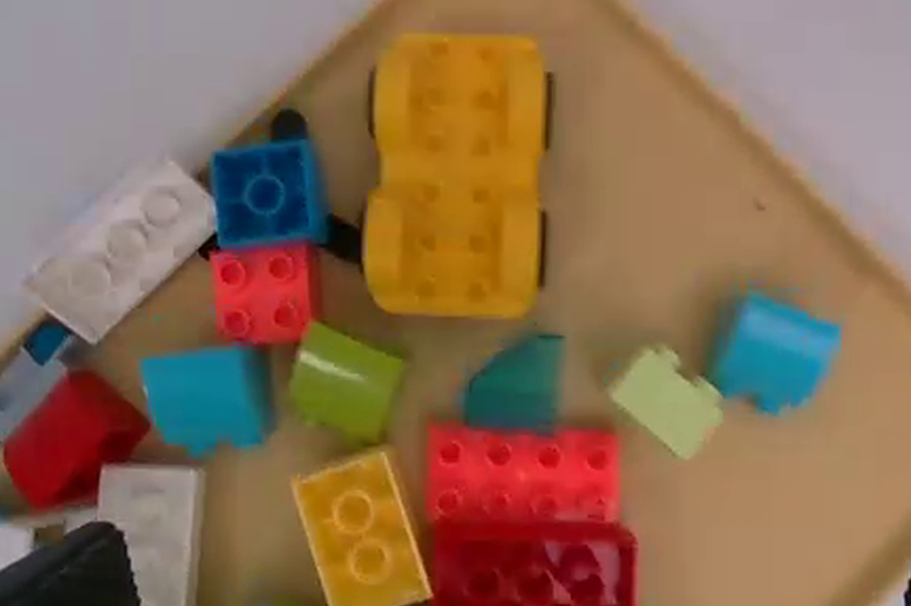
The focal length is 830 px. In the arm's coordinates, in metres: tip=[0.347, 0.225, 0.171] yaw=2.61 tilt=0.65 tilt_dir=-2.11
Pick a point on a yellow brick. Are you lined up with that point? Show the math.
Yellow brick: at (360, 533)
Going straight down, the gripper lands at: (521, 473)
Error right in the picture: about -0.052 m
Error up in the picture: about -0.019 m
Picture right, in the arm's axes = (cos(yaw), sin(yaw)) = (cos(2.61), sin(2.61)) = (-0.862, 0.507)
Picture up, in the arm's axes = (-sin(yaw), cos(yaw)) = (-0.507, -0.862)
Move = error right * picture right + error up * picture up = -0.052 * (-0.862, 0.507) + (-0.019) * (-0.507, -0.862) = (0.054, -0.010) m
New position = tip + move = (0.347, 0.225) + (0.054, -0.010) = (0.401, 0.215) m
Length of the move = sqrt(0.054^2 + (-0.010)^2) = 0.055 m
Lined up (within 0.02 m)? 0.055 >= 0.02, so no
